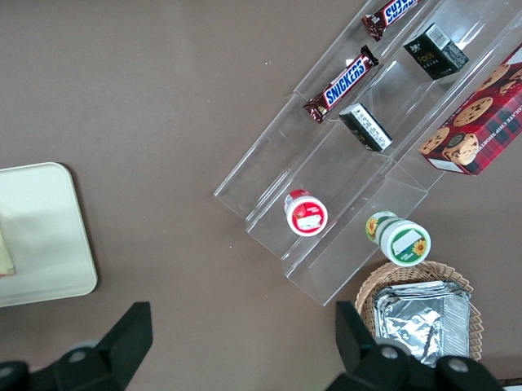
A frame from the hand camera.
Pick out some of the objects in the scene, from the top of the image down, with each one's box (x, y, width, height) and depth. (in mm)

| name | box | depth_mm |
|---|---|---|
| white plastic tray | [215, 0, 307, 305] | 608 |
| chocolate bar | [303, 46, 75, 77] | 515 |
| chocolate bar | [339, 103, 53, 49] | 425 |
| round wicker basket | [355, 261, 129, 100] | 637 |

